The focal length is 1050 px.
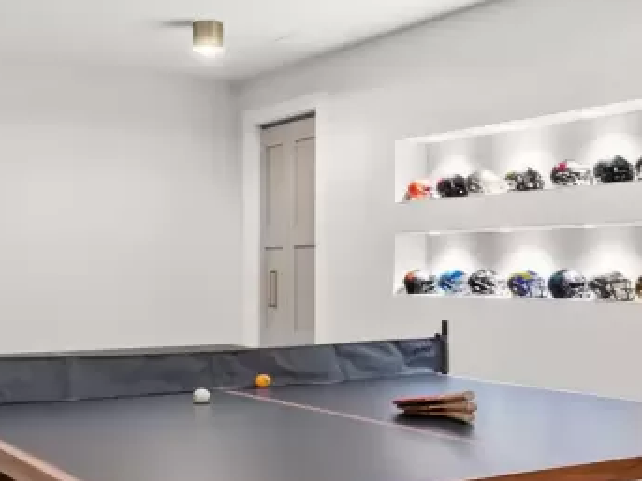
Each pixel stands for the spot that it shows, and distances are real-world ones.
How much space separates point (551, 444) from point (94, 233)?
4.00 m

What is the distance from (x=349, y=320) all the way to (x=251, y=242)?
117cm

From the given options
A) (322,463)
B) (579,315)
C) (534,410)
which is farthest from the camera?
(579,315)

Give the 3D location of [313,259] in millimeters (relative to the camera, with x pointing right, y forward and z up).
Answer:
(-40, 5666, -104)

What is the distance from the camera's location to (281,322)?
5.91 m

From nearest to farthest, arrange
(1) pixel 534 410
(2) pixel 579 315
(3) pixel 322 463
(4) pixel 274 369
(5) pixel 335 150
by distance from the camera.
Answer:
1. (3) pixel 322 463
2. (1) pixel 534 410
3. (4) pixel 274 369
4. (2) pixel 579 315
5. (5) pixel 335 150

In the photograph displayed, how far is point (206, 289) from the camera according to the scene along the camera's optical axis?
608cm

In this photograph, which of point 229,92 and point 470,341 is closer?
point 470,341

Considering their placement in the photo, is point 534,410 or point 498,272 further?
point 498,272

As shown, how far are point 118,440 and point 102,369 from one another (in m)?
0.82

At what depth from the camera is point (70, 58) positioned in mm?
5490

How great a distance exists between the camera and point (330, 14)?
15.0 ft

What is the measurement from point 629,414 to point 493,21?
2.23 meters

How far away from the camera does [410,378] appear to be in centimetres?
347

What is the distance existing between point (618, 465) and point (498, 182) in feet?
8.22

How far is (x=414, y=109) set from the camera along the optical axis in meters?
4.78

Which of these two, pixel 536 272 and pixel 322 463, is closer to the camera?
pixel 322 463

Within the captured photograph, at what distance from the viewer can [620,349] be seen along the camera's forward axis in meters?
3.75

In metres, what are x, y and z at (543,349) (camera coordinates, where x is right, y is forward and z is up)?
(0.87, 4.07, -0.43)

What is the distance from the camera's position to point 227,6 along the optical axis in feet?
14.5

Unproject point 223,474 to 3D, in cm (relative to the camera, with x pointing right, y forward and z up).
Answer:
(-17, 183, -41)

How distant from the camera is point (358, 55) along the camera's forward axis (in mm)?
5165

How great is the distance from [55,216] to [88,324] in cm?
62
